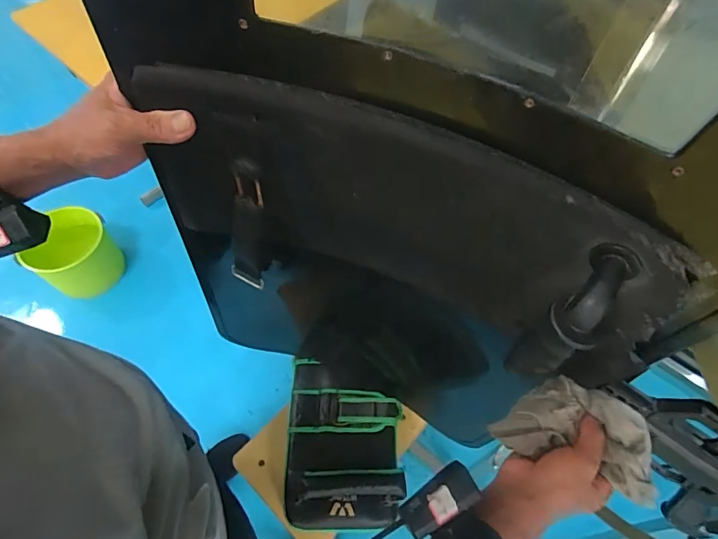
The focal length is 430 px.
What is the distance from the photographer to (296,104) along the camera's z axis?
329 millimetres

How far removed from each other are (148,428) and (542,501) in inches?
13.60

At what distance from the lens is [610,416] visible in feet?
1.35

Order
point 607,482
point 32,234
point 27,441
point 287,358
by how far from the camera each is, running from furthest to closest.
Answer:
point 287,358
point 607,482
point 32,234
point 27,441

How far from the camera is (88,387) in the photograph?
0.34 metres

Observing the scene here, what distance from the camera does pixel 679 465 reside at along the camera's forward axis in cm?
56.8

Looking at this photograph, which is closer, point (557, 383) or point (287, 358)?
point (557, 383)

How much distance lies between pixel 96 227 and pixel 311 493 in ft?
4.16

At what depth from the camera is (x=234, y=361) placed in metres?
1.33

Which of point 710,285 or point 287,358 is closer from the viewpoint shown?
point 710,285

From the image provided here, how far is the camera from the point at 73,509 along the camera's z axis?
250 millimetres

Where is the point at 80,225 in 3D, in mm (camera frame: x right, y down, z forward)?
(-966, -151, 1483)

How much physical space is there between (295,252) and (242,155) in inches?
5.72

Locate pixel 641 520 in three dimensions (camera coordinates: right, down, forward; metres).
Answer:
(0.502, 0.445, 0.760)

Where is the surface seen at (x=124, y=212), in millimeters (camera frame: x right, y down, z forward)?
(-880, -215, 1602)

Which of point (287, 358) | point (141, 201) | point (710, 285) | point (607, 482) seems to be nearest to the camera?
point (710, 285)

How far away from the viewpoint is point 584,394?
43.3 centimetres

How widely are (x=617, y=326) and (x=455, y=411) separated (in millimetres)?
455

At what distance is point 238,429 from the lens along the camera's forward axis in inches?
49.08

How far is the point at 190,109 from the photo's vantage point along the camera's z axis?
1.118 ft

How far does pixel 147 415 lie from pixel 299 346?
44.9 cm

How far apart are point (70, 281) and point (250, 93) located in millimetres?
1358

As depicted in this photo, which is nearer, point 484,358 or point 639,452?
point 639,452
